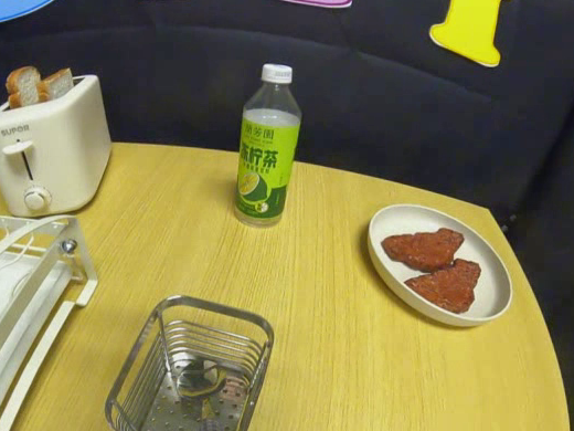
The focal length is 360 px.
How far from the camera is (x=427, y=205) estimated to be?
1.789 feet

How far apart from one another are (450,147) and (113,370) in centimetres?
70.2

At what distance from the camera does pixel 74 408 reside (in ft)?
0.624

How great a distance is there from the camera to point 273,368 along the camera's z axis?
254 millimetres

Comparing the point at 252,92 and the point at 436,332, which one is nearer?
the point at 436,332

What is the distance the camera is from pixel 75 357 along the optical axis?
22.9 centimetres

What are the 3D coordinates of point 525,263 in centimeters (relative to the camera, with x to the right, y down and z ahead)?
(57.6, 8.5, 72.2)

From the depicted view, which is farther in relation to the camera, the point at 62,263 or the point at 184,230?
the point at 184,230

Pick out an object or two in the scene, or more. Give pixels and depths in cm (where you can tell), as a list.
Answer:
- wire basket [190,369]
- toaster [49,155]: 33.1 cm
- white dish [442,263]: 39.5 cm
- bottle [267,149]: 36.4 cm

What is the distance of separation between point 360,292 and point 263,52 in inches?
17.98

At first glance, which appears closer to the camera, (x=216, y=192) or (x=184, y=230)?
(x=184, y=230)

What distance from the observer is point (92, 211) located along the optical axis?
40.5cm

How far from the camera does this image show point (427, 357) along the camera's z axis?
28.8 centimetres

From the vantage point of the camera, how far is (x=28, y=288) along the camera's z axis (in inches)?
8.04

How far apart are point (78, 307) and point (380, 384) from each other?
0.274 meters

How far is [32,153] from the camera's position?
0.321 metres

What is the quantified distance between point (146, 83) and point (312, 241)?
43.0 cm

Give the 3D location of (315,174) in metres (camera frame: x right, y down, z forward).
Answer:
(0.045, -0.075, 0.561)
